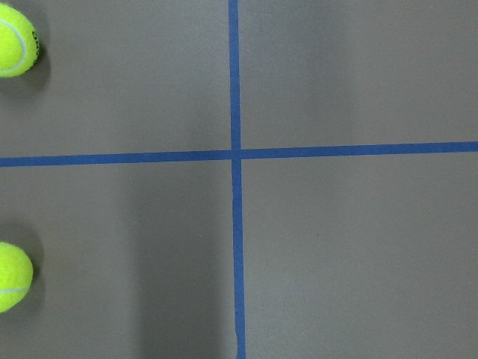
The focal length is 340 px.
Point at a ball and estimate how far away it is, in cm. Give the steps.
Pixel: (16, 263)
Opposite edges: (16, 247), (16, 303)
Apparent size = 303 - 247 = 56 px
Actual size ≈ 5.3 cm
Distance = focal length · actual size / apparent size = 340 · 5.3 / 56 = 32.2 cm
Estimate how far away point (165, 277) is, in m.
0.360
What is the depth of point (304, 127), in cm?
35.6
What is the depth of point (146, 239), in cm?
36.3
